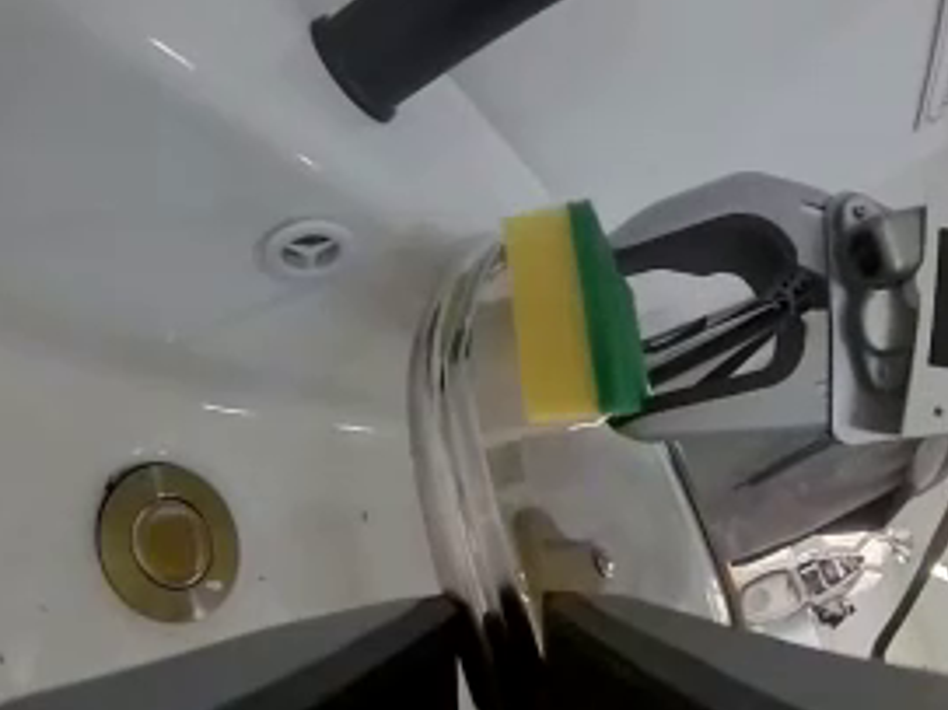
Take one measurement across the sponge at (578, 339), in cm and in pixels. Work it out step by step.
True size ≈ 7.1 cm
Edges: (562, 209), (588, 417)
Apparent size = √((588 - 562)² + (417 - 209)²) = 210 px
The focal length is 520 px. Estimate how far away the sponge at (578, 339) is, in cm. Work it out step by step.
Distance = focal length · true size / apparent size = 520 · 7.1 / 210 = 17.6 cm
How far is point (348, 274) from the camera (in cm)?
18.9
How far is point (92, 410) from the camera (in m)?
0.162
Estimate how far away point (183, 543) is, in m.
0.177
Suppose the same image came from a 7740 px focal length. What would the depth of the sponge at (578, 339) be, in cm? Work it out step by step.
Distance = focal length · true size / apparent size = 7740 · 7.1 / 210 = 261.7 cm
